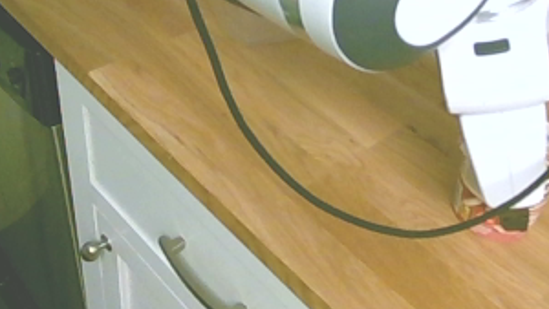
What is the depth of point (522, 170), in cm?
43.8
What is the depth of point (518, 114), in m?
0.429
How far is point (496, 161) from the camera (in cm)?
43.8
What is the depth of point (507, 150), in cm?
43.2
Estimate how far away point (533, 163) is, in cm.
43.4
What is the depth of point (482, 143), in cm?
43.4
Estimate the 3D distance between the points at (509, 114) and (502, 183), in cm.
4.6
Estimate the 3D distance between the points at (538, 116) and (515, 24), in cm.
5.6
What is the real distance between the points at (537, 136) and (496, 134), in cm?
2.3
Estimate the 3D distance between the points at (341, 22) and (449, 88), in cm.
10.5
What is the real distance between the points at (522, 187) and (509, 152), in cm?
2.9
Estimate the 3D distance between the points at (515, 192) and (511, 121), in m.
0.050
